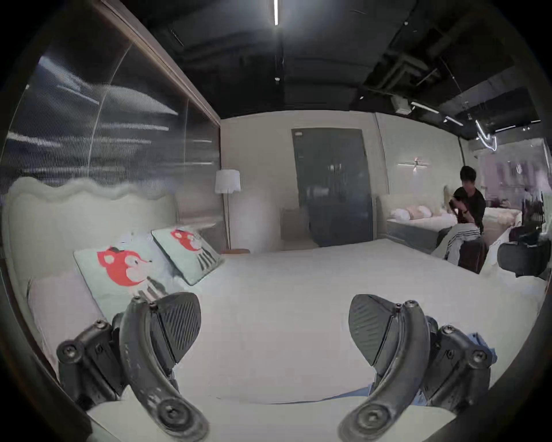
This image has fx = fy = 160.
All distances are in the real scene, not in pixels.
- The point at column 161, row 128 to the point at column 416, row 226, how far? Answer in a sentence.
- The estimated distance from the point at column 416, row 226 to the point at column 161, row 128 is 333cm.
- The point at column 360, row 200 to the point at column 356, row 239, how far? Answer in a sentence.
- The estimated distance from the point at column 356, row 239 to the point at column 360, row 200 is 75cm.
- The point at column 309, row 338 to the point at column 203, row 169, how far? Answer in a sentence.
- The estimated distance from the point at column 203, row 169 to the point at column 309, row 338 is 241cm.
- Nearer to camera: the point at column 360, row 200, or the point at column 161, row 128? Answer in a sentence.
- Of the point at column 360, row 200 and the point at column 161, row 128, the shallower in depth is the point at column 161, row 128.
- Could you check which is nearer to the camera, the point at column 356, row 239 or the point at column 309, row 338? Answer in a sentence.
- Between the point at column 356, row 239 and the point at column 309, row 338, the one closer to the camera is the point at column 309, row 338.
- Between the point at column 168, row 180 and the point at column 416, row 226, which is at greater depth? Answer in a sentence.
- Of the point at column 168, row 180 and the point at column 416, row 226, the more remote from the camera is the point at column 416, row 226.
